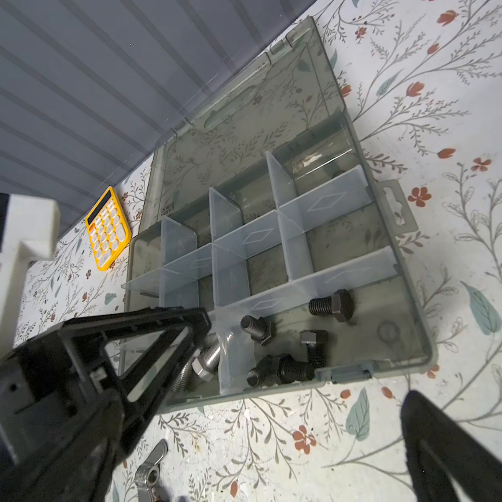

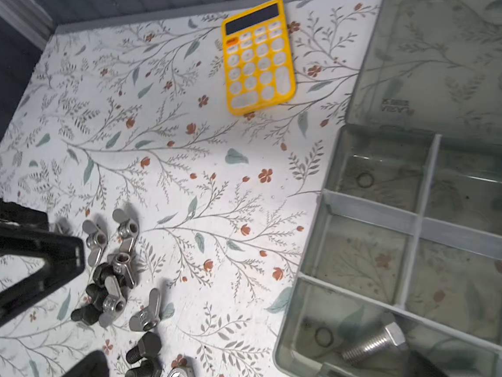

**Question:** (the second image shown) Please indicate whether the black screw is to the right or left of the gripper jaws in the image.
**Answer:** left

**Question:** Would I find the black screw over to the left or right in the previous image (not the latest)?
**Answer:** right

